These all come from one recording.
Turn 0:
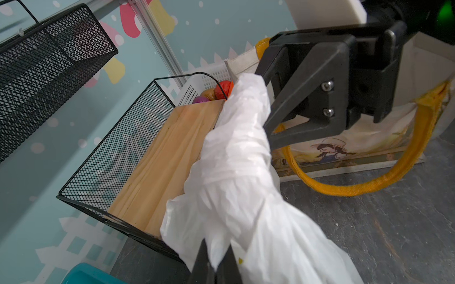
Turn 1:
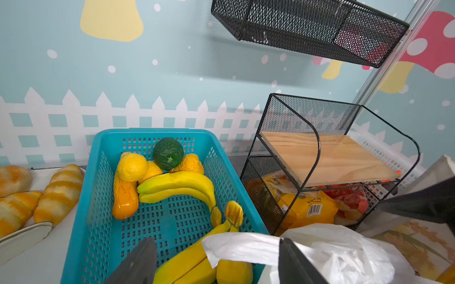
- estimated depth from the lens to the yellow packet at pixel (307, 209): 37 centimetres.
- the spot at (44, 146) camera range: 40 centimetres.
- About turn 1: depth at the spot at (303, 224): 37 centimetres.
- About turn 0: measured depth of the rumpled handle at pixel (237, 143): 8 centimetres.
